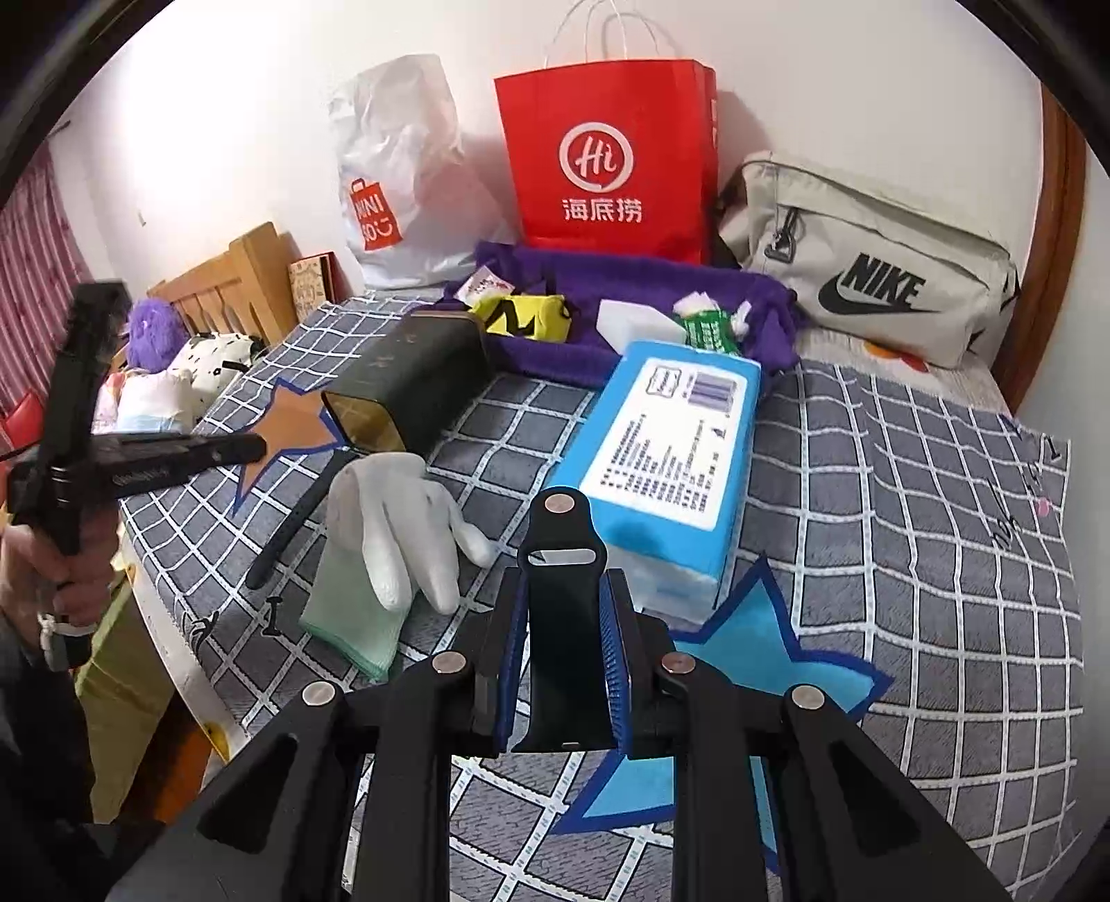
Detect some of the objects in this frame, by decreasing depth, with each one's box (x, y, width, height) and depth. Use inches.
white plastic bag: [329, 54, 184, 234]; 16.5 in
red paper bag: [495, 59, 222, 204]; 14.3 in
yellow snack package: [471, 295, 100, 48]; 14.2 in
green snack package: [676, 309, 63, 47]; 13.4 in
purple cloth: [475, 242, 328, 147]; 12.4 in
black box: [323, 309, 170, 148]; 10.9 in
black handle: [245, 448, 117, 142]; 9.7 in
blue tissue pack: [547, 341, 214, 283]; 8.0 in
white rubber glove: [328, 452, 169, 163]; 7.9 in

